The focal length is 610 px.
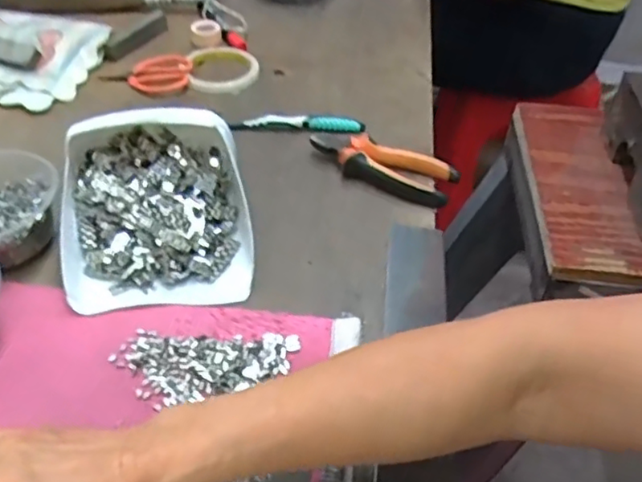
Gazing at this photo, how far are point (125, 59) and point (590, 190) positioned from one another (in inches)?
22.53

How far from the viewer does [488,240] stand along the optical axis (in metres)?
0.973

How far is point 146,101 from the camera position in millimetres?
728

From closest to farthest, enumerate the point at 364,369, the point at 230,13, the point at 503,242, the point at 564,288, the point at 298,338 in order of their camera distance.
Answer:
1. the point at 364,369
2. the point at 298,338
3. the point at 564,288
4. the point at 230,13
5. the point at 503,242

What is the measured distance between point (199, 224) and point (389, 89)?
0.360 meters

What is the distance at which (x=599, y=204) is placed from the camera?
671 millimetres

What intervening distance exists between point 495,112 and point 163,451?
4.029ft

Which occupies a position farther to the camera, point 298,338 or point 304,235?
point 304,235

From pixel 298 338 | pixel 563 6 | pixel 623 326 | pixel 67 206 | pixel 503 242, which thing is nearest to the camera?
pixel 623 326

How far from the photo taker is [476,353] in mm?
328

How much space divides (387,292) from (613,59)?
1826 millimetres

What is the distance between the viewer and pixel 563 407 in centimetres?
31.9

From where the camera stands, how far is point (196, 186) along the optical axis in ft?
1.787

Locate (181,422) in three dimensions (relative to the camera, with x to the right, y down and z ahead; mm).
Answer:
(-75, 98, 328)

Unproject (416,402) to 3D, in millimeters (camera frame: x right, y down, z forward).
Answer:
(51, 87, 331)

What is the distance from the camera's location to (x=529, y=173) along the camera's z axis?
2.369 ft

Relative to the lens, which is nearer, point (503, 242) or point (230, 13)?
point (230, 13)

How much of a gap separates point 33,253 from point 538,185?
518 millimetres

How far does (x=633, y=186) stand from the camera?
2.124 feet

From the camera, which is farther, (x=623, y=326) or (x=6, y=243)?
(x=6, y=243)

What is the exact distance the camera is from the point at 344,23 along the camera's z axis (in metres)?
0.859

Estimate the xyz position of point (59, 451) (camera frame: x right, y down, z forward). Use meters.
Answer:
(-0.133, 0.107, 0.306)

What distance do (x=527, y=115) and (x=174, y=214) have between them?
0.502 meters
